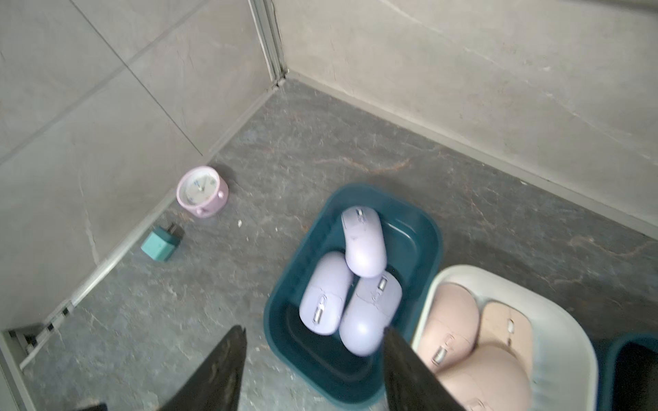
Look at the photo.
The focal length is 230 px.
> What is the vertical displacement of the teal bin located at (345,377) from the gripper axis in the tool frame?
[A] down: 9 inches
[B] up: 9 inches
[A]
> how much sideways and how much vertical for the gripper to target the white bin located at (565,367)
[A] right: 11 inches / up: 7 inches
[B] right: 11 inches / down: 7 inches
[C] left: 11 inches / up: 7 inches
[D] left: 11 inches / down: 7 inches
[B]
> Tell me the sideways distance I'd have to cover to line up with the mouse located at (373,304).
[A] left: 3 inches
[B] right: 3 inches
[B]
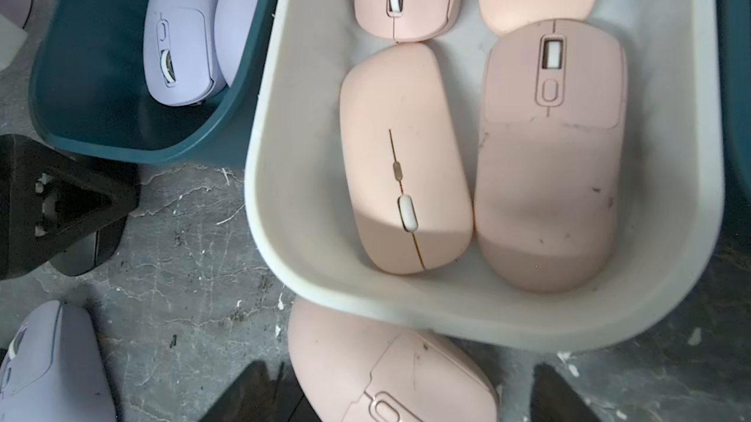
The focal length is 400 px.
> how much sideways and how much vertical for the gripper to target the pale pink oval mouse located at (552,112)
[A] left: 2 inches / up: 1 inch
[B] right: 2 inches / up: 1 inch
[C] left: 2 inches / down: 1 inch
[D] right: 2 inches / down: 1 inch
[B]
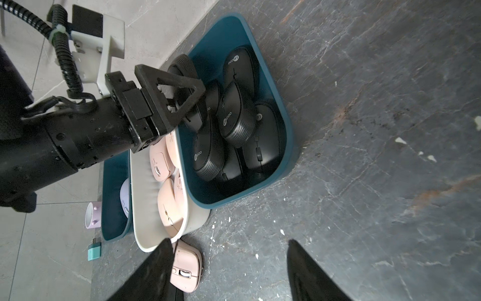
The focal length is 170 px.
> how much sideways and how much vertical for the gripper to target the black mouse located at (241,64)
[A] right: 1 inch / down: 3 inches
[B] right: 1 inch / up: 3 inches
[B]
